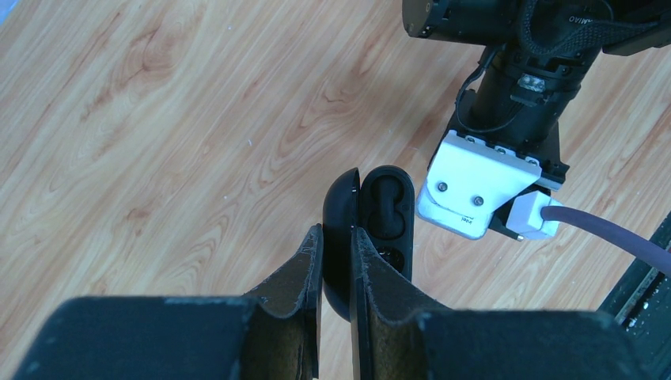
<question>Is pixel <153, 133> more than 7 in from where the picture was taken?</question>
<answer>Yes</answer>
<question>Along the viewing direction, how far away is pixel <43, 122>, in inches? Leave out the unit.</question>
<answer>14.5</answer>
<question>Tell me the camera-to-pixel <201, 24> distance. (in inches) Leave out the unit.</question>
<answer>14.5</answer>
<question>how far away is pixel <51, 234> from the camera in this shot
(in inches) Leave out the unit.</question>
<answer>14.5</answer>
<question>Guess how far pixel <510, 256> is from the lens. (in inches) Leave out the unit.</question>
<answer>14.5</answer>
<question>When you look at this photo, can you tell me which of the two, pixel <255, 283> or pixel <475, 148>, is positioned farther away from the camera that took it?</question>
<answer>pixel <255, 283></answer>
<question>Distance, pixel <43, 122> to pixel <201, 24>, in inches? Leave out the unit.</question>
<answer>8.0</answer>
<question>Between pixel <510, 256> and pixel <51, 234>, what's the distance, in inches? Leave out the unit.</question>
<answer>19.7</answer>
